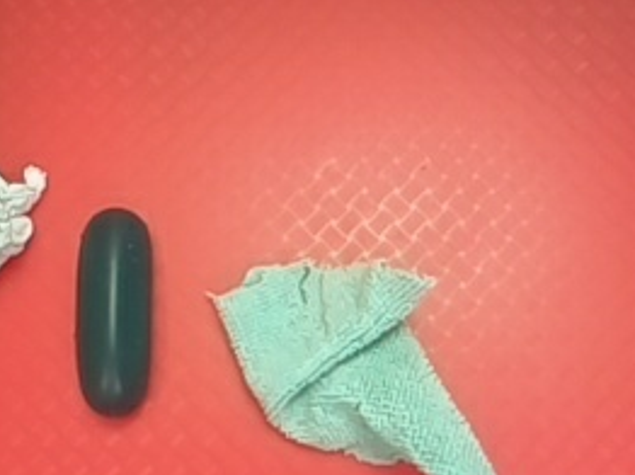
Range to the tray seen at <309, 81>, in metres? I'd estimate 0.309 metres.
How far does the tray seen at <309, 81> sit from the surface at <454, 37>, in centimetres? It's about 5.7 centimetres.
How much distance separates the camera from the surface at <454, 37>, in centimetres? That's 31.2 centimetres.
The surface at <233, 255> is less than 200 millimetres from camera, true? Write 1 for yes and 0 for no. 0
